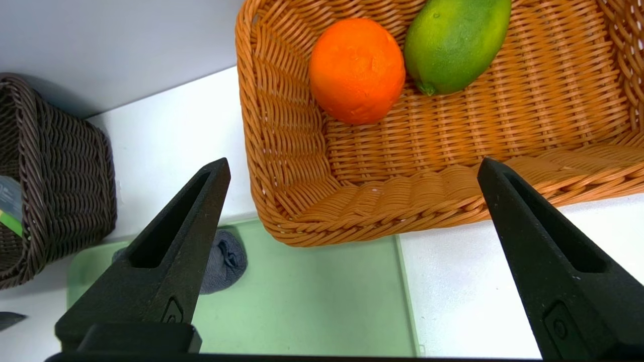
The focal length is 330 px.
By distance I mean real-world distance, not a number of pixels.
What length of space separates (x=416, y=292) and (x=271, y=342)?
141 millimetres

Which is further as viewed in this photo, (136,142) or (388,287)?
(136,142)

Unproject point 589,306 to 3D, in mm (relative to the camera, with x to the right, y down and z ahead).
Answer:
(52, 24, 64)

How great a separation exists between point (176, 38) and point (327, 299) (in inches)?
10.64

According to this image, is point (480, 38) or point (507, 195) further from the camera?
point (480, 38)

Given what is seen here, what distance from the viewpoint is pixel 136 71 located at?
330 mm

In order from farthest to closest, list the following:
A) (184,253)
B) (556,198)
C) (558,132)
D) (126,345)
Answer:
(558,132) > (556,198) > (184,253) > (126,345)

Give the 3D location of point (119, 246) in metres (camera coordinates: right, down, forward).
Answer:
(-0.234, 0.073, 0.370)

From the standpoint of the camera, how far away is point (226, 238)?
30.3 centimetres

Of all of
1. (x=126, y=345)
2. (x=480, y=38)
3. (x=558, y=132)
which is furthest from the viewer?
(x=558, y=132)

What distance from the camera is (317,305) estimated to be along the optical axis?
0.958 feet

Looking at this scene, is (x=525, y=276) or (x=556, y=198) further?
(x=556, y=198)

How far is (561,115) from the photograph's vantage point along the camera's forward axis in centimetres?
23.9

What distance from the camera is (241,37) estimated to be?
24.4cm

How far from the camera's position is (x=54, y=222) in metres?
0.29

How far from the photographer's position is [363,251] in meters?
0.28

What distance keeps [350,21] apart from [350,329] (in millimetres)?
245

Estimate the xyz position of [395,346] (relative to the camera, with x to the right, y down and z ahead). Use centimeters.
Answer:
(5.8, 13.5, 26.7)

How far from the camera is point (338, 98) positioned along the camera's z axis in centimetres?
23.3

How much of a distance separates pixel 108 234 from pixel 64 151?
0.10m

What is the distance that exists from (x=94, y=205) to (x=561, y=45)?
0.46 m

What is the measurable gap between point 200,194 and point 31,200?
0.28m

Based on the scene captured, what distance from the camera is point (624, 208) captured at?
23.4 centimetres
